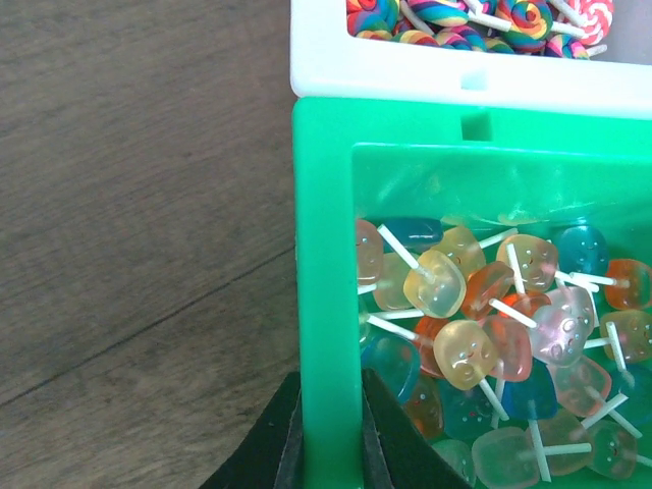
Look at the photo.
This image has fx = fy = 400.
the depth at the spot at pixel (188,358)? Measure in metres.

0.137 metres.

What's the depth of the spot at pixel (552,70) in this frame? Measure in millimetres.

81 millimetres.

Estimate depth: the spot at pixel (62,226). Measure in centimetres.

13.4 centimetres.

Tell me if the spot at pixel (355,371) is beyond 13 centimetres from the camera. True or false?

False.

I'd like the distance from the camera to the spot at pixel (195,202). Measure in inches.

5.6 inches.

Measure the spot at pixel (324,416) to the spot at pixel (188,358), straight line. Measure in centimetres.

8.2 centimetres.

